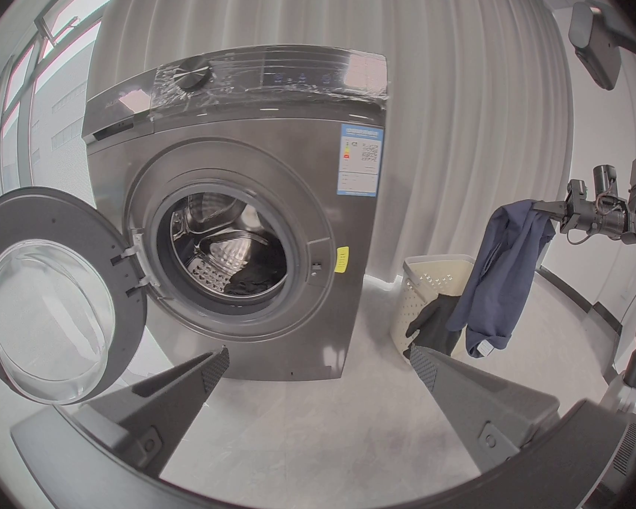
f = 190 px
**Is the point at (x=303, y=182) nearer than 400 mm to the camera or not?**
Yep.

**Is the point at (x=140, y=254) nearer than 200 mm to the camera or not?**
Nope.

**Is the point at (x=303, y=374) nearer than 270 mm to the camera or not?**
Nope.

